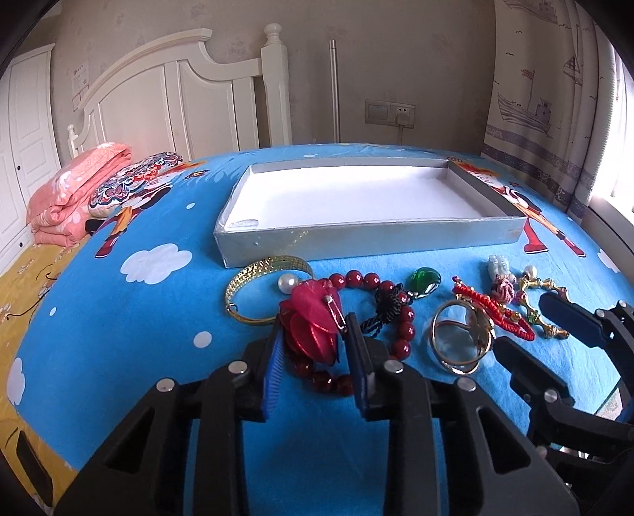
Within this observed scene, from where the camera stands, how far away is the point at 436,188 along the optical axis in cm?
29.1

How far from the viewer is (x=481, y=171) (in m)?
0.397

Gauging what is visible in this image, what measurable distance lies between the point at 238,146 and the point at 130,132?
2.110ft

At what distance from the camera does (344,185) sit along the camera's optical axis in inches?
11.58

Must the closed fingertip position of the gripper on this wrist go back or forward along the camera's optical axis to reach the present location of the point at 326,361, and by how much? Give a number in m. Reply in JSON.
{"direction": "back", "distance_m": 0.026}

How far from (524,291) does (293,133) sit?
34.48 inches

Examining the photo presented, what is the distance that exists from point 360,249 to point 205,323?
124mm

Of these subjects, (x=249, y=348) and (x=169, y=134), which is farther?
(x=169, y=134)

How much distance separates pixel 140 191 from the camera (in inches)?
14.24

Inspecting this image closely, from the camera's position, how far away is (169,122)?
2.568ft

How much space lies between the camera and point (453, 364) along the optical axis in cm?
10.5

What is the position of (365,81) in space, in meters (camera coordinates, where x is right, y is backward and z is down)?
(0.170, -0.659, -0.613)

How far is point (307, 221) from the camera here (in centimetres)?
23.3

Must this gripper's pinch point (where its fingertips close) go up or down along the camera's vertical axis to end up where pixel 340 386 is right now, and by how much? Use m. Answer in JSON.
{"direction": "down", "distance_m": 0.024}

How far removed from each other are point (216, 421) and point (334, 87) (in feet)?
2.715

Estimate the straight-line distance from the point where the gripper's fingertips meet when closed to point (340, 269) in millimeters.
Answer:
61

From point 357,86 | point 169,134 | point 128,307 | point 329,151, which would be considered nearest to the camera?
point 128,307

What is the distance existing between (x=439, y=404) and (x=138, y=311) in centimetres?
20.0

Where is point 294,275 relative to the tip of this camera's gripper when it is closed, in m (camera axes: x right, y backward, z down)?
(-0.014, -0.031, -0.026)

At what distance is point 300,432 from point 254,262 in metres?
0.117

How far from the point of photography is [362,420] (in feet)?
0.317

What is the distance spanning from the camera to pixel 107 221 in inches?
11.33

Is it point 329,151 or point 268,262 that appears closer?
point 268,262

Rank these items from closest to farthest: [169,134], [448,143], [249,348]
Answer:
[249,348] → [448,143] → [169,134]

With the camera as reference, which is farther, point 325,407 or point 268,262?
point 268,262

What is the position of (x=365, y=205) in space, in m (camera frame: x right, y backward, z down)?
(0.053, -0.256, -0.061)

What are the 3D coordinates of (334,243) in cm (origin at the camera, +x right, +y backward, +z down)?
(1.3, -18.0, -1.3)
